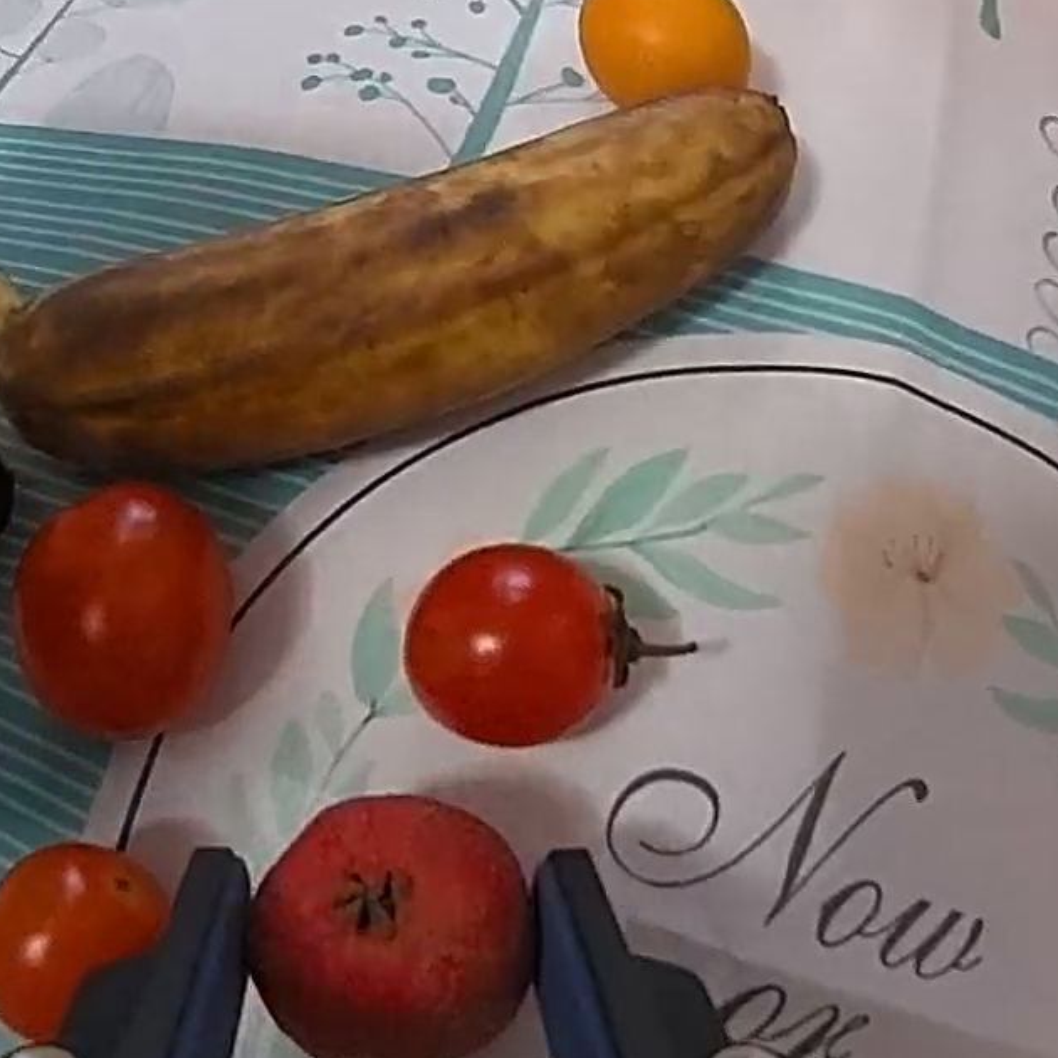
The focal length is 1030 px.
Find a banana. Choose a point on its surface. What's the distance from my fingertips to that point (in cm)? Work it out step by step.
Where the fingertips would meet: at (398, 892), depth ≈ 12.9 cm
Banana: at (323, 329), depth ≈ 13.9 cm
Forward = object depth - fingertip depth = 13.9 - 12.9 = 1.0 cm
Right of the fingertips ≈ -1.0 cm
Down from the fingertips ≈ -7.5 cm
Distance = sqrt(forward^2 + right^2 + down^2) = sqrt(1.0^2 + (-1.0)^2 + (-7.5)^2) = 7.6 cm
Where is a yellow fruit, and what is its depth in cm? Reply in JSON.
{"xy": [659, 34], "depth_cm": 15.6}
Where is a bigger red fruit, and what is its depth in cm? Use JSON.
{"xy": [388, 936], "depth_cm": 10.6}
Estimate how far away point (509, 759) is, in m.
0.144
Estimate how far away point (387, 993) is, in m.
0.104
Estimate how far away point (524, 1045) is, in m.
0.131
